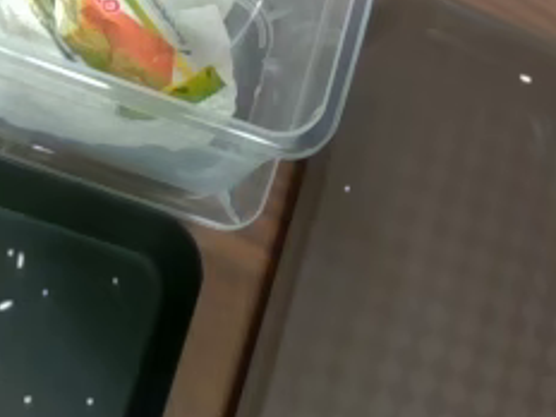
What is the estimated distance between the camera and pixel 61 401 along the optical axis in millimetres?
324

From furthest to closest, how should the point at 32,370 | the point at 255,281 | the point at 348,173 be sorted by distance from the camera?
1. the point at 348,173
2. the point at 255,281
3. the point at 32,370

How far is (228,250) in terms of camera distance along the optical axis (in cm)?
36.7

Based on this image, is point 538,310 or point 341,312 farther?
point 538,310

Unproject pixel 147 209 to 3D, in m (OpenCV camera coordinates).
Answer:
(-0.057, 0.001, 0.337)

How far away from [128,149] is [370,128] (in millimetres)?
132

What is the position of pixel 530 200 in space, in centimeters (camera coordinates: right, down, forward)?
(13.4, -0.4, 42.7)

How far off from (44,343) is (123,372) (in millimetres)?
37

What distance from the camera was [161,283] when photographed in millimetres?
350

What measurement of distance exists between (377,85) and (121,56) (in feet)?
0.474

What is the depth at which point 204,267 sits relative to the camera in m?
0.362

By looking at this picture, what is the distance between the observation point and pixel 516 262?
414 millimetres

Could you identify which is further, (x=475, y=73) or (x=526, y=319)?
(x=475, y=73)

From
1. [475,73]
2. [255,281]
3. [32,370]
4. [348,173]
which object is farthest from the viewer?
[475,73]

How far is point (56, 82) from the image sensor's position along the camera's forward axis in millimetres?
286

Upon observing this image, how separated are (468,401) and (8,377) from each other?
0.717 feet

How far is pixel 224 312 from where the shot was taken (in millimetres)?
358

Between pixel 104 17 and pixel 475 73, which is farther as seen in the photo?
pixel 475 73

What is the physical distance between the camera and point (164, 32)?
0.342m

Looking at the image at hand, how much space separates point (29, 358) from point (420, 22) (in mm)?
267

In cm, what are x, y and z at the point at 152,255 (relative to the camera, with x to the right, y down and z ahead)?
(-5.7, 2.1, 34.9)

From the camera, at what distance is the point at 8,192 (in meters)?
0.334

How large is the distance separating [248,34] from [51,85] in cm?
12.3
